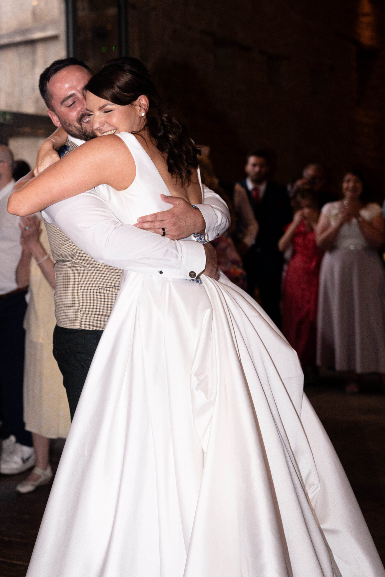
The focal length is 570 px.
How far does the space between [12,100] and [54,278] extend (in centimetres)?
370

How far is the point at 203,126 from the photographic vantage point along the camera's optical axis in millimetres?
8281

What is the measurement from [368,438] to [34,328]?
6.63 ft

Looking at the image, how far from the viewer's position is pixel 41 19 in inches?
217

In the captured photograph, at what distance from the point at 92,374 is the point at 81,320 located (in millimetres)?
309

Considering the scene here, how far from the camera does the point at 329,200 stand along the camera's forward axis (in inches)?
206

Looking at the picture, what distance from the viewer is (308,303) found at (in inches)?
193

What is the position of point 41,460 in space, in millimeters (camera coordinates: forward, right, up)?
(2852, -749, -854)

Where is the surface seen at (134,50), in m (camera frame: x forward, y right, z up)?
(7.31, -0.74, 3.03)

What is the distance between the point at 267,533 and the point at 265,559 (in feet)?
0.17

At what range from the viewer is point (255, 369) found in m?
1.50

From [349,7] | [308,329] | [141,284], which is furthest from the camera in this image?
[349,7]

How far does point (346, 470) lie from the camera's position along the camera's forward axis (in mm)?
2873

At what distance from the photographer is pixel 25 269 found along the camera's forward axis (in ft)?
10.3

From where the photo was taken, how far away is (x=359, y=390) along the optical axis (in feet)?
15.2

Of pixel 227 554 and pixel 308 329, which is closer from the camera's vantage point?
pixel 227 554

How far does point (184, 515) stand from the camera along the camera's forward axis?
51.9 inches

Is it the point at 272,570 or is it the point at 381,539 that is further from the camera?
the point at 381,539

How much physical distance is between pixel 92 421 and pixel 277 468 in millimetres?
468

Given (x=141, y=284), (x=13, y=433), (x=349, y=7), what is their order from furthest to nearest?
(x=349, y=7), (x=13, y=433), (x=141, y=284)

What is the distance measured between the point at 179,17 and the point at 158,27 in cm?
49

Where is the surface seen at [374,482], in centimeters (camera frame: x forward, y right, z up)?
(274, 87, -93)

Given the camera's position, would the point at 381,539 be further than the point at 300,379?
Yes
